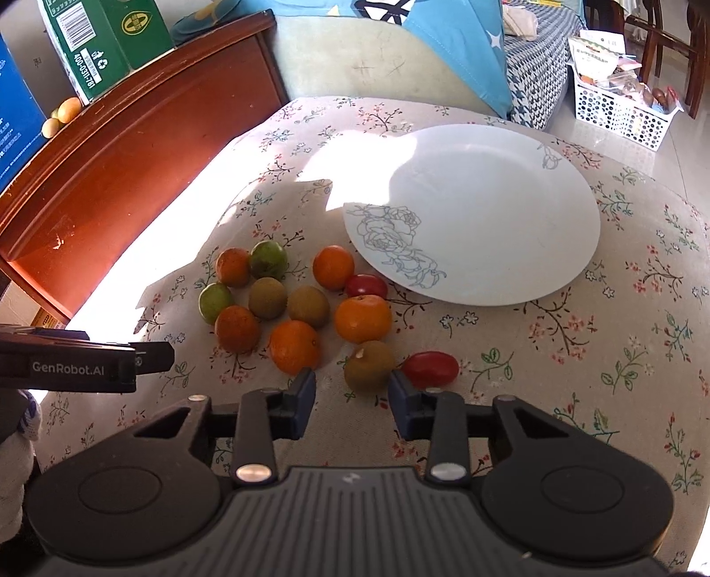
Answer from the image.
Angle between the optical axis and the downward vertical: 36 degrees
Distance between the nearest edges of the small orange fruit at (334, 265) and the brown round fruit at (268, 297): 22mm
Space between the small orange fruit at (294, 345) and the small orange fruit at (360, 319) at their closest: 11mm
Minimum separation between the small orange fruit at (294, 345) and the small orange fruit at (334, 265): 35mm
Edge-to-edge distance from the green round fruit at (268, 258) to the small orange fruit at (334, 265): 25mm
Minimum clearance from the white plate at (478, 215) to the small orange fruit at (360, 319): 20mm
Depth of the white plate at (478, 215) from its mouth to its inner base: 13mm
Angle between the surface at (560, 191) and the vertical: 72 degrees
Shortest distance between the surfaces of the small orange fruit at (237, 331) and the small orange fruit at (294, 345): 22mm
